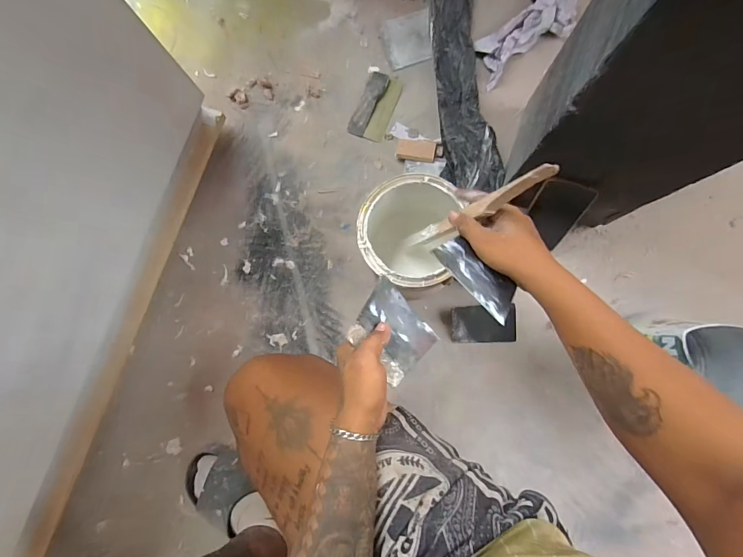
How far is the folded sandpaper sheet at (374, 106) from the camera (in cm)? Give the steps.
Opposite edges: (386, 74), (363, 138)
Real size across the view: about 13.9 cm
Size in pixels = sqrt((386 - 363)^2 + (138 - 74)^2) = 68 px
Focal length: about 370 px
Distance from the camera = focal length * real size / size in pixels = 370 * 13.9 / 68 = 75.6 cm
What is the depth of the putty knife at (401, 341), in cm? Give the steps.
Opposite edges: (364, 304), (418, 361)
Real size across the view: about 9.3 cm
Size in pixels = sqrt((418 - 364)^2 + (361 - 304)^2) = 79 px
Distance from the camera = focal length * real size / size in pixels = 370 * 9.3 / 79 = 43.6 cm
